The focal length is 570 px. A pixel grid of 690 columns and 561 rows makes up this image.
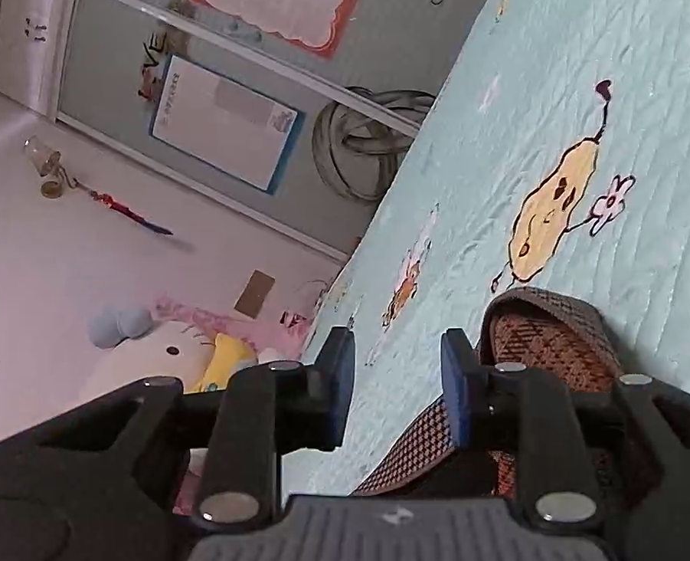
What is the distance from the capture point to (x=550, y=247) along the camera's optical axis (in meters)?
0.272

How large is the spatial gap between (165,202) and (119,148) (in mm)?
394

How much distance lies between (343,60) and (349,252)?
2.807 ft

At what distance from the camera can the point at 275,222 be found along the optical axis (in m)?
2.519

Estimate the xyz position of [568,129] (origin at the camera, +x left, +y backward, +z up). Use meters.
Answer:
(-0.128, -0.303, 0.085)

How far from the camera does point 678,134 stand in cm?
18.3

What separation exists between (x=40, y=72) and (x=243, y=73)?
1.077 m

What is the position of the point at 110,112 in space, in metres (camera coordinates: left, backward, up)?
(1.080, -2.365, 0.727)

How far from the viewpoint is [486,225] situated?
1.295 ft

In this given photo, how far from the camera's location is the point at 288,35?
6.511 feet

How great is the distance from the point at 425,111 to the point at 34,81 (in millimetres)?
1862

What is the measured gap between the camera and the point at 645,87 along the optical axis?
22.5 cm

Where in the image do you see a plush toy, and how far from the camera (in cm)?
(155, 357), 140.1 cm

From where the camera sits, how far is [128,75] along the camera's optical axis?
87.94 inches

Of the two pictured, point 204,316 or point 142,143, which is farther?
point 142,143

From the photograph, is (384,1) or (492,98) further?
(384,1)

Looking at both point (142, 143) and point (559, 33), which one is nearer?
point (559, 33)

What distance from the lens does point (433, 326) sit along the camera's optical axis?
42.6 centimetres
